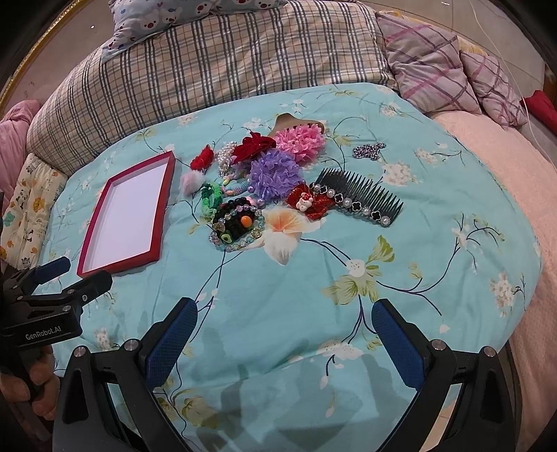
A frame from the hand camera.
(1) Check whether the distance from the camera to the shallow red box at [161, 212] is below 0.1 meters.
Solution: No.
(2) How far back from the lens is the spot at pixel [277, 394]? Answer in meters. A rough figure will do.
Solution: Around 0.15 meters.
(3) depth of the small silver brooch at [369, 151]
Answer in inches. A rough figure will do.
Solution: Around 13 inches.
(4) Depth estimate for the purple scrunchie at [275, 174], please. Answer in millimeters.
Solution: Around 280 millimeters.
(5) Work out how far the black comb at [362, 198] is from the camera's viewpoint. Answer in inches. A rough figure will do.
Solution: Around 10 inches.
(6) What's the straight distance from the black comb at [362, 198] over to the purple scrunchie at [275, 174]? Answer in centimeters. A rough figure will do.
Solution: Around 12 centimeters.
